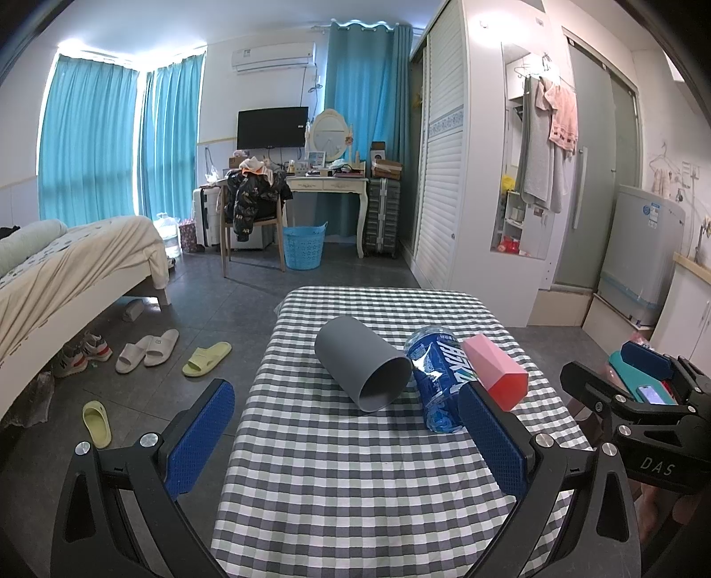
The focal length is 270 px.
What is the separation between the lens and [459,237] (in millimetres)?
1198

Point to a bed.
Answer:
(67, 262)

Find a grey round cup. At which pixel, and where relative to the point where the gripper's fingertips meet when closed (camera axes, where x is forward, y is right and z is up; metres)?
(363,363), offset (0.129, 0.017, -0.023)

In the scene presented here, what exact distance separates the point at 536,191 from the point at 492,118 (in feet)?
1.345

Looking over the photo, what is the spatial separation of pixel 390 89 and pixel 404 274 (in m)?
1.874

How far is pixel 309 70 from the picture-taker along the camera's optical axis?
6.603 feet

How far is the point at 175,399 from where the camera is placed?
845 mm

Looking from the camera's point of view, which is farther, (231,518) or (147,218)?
(147,218)

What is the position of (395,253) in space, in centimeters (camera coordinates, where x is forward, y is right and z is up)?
(248.1, 45.5, 45.8)

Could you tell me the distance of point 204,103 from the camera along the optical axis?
2149 millimetres

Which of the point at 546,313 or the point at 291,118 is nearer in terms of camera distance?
the point at 546,313

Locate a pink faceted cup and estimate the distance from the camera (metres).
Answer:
[493, 371], 0.253 metres

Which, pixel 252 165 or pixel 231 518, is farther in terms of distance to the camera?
pixel 252 165

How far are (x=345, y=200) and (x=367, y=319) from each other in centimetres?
230.0

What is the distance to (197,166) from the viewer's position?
8.116 ft

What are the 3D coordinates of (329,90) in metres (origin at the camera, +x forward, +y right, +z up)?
(2.112, -0.160, 2.101)

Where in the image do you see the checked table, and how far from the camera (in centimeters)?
(345, 479), 20.4 centimeters

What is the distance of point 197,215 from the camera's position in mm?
2320

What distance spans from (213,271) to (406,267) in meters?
1.588

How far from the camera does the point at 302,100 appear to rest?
2.160 meters

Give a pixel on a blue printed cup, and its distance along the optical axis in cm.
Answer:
(438,378), 24.0 cm

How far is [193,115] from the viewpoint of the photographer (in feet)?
7.385

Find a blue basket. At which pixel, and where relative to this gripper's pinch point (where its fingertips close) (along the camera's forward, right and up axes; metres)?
(305, 246), offset (1.846, -0.302, 0.448)
